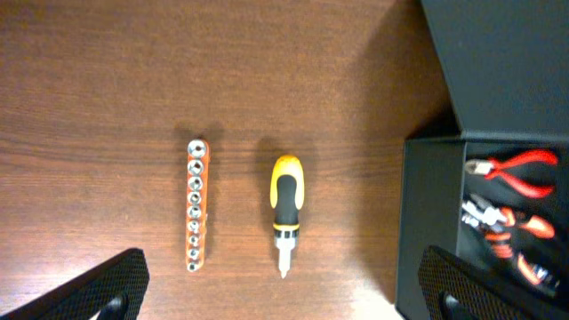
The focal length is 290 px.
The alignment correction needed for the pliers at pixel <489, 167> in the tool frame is 8.4 inches to the right and 2.6 inches down.
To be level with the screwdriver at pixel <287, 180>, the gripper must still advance 5.9 inches.
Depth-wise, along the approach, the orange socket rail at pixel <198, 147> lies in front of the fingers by 6.6 inches.
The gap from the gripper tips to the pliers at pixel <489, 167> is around 11.7 inches.
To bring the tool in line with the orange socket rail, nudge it left.
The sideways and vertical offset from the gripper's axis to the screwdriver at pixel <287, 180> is 0.1 inches to the right and 2.2 inches down.
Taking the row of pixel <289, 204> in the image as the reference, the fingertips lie below it.
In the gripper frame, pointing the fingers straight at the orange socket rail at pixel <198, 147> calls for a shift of 3.0 inches to the left and 1.2 inches down.
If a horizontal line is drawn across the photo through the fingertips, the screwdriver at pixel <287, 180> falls above it.
